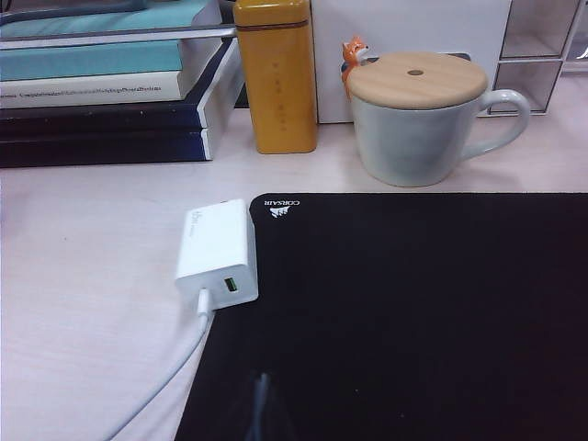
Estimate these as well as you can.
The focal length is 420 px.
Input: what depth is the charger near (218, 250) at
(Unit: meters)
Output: 0.252 m, roughly.
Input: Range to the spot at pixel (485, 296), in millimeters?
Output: It's 245 mm away.
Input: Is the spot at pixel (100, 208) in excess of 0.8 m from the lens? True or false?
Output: false
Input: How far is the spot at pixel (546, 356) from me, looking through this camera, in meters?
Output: I'd say 0.211 m.
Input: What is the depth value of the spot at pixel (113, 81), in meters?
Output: About 0.400 m from the camera.
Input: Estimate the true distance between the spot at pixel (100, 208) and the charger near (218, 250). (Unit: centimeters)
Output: ~18.7 cm
